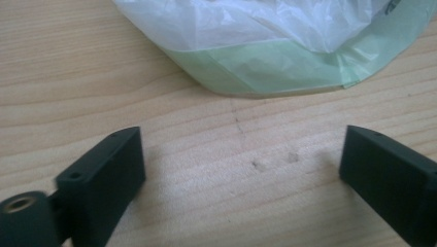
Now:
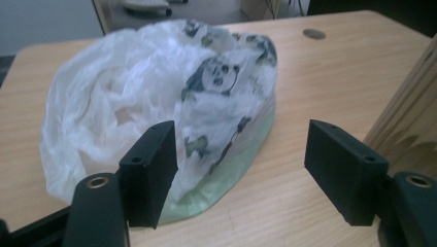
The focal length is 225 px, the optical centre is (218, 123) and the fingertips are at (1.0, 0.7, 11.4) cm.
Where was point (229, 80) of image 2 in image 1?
out of view
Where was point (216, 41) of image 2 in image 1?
out of view
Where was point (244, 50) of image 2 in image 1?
out of view
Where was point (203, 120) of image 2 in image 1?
out of view
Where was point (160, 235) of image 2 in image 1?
[295, 107]
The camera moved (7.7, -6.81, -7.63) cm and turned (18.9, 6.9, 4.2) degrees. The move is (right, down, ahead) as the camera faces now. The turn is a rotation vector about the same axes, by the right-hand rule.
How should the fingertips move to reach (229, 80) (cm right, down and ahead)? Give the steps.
Match in image 1: out of view, so can't triangulate
Depth: about 22.8 cm
Right of the camera = (x - centre x) * depth / focal length = (229 - 218) * 22.8 / 225 = 1.1 cm
Down from the camera = (y - centre y) * depth / focal length = (80 - 123) * 22.8 / 225 = -4.4 cm
Offset = (right, down, depth) - fingertips = (1.1, -4.4, 22.8) - (1.0, 0.7, 11.4) = (0.1, -5.1, 11.4) cm
Between the fingers? no
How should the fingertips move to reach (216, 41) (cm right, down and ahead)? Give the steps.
Match in image 1: out of view, so can't triangulate
Depth: about 31.0 cm
Right of the camera = (x - centre x) * depth / focal length = (216 - 218) * 31.0 / 225 = -0.3 cm
Down from the camera = (y - centre y) * depth / focal length = (41 - 123) * 31.0 / 225 = -11.3 cm
Offset = (right, down, depth) - fingertips = (-0.3, -11.3, 31.0) - (1.0, 0.7, 11.4) = (-1.3, -12.0, 19.6) cm
Between the fingers? no
